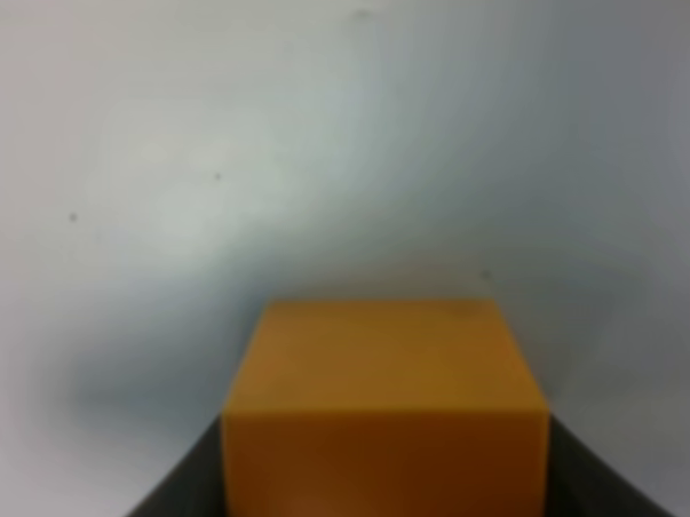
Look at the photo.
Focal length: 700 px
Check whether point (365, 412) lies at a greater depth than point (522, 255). No.
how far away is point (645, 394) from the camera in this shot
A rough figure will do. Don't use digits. Thirteen centimetres.
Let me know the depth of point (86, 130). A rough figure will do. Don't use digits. Twelve centimetres.
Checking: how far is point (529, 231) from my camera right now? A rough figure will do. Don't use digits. Twelve centimetres.
